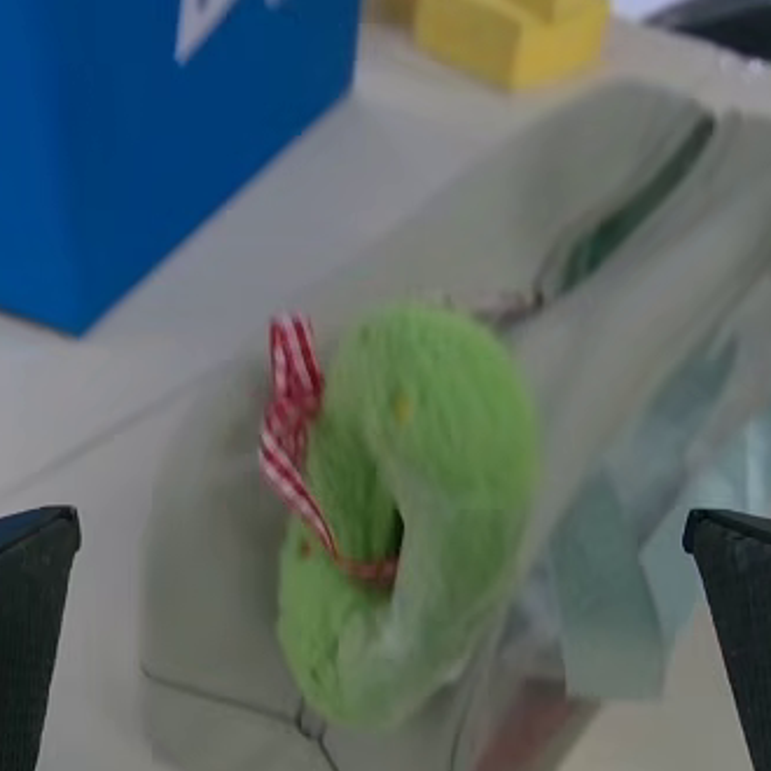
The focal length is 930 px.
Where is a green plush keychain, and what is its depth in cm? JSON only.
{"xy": [403, 459], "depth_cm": 12.9}
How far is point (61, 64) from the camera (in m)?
0.333
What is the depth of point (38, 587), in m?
0.088
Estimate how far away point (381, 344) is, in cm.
13.2
